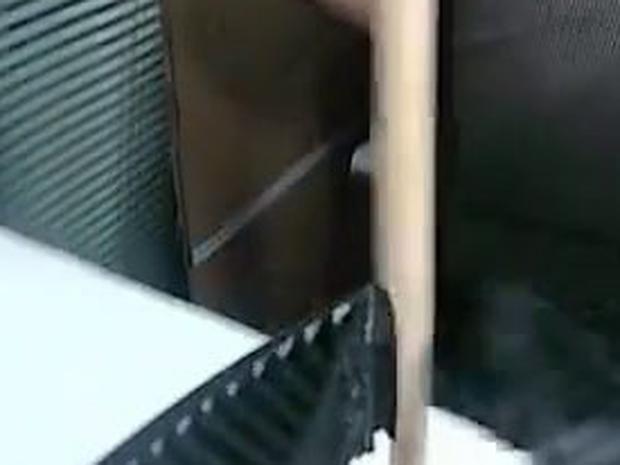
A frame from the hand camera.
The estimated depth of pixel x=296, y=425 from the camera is 10.7 centimeters.
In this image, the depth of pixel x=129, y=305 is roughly 51.3 centimeters.
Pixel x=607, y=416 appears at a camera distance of 10.3 centimeters.
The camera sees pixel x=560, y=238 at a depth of 73.5 centimeters.
